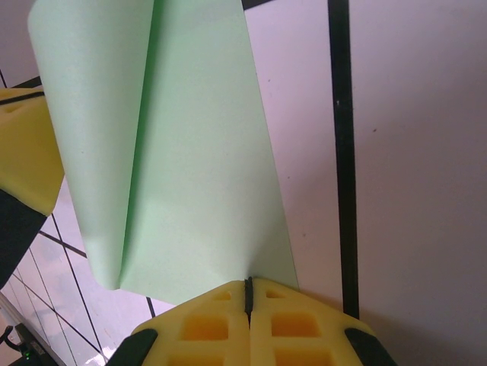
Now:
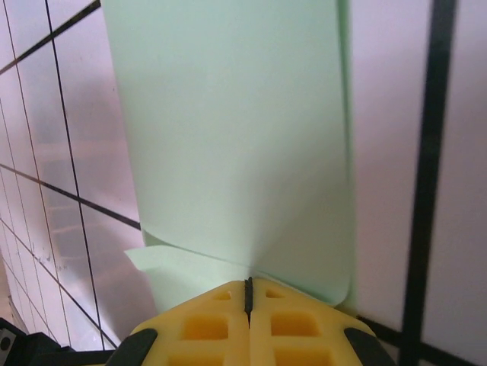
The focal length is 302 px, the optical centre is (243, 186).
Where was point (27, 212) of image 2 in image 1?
out of view
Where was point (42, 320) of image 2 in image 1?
[17, 280]
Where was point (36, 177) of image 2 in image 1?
out of view
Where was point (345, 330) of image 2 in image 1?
on the gripper
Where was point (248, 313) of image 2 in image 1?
on the gripper
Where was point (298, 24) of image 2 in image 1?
out of view
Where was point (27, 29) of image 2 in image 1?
out of view
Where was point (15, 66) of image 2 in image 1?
out of view
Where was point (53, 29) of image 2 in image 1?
out of view
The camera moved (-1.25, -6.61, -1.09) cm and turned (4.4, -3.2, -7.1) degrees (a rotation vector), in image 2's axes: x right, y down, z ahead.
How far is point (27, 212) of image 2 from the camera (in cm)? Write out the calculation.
Match in image 1: out of view, so can't triangulate
Depth by eye ≈ 33.0 cm
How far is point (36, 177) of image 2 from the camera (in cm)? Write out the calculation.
Match in image 1: out of view, so can't triangulate
Depth by eye ≈ 26.9 cm
